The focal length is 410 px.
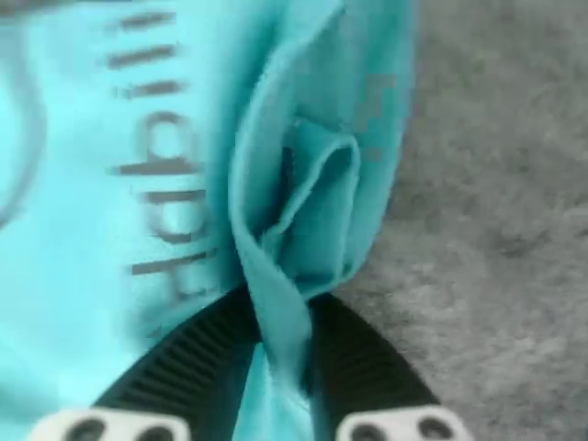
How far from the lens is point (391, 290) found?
12.5 centimetres

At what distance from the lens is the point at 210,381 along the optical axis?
0.088 m

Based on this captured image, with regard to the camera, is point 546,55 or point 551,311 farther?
point 551,311

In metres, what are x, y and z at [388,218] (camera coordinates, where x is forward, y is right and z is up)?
(0.112, 0.023, 0.001)

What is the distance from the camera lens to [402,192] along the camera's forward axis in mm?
109

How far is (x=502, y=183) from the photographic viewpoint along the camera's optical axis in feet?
0.347

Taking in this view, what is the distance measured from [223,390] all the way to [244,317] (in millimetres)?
24

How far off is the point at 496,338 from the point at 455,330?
0.014 m

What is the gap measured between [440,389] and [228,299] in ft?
0.274

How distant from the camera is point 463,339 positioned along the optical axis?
13.3 centimetres

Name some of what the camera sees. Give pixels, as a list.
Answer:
- teal shirt [120,183]

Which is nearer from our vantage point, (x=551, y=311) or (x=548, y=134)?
(x=548, y=134)

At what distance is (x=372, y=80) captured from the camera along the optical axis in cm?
9.1

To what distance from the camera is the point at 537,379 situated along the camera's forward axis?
141 millimetres

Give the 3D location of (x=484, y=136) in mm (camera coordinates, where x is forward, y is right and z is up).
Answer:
(100, 44, 20)

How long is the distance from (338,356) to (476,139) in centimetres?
6.1

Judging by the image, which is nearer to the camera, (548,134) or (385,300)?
(548,134)

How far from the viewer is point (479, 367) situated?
0.457 feet
